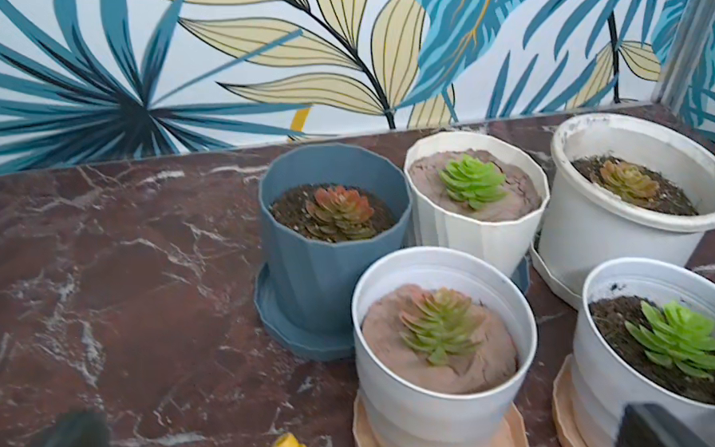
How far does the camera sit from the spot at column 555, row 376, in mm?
Approx. 518 millimetres.
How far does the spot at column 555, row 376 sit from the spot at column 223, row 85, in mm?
Approx. 500 millimetres.
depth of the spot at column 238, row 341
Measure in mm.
Approx. 517 millimetres.
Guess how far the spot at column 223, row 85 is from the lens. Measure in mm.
Approx. 698 millimetres.
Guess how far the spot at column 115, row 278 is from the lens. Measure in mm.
Approx. 556 millimetres.
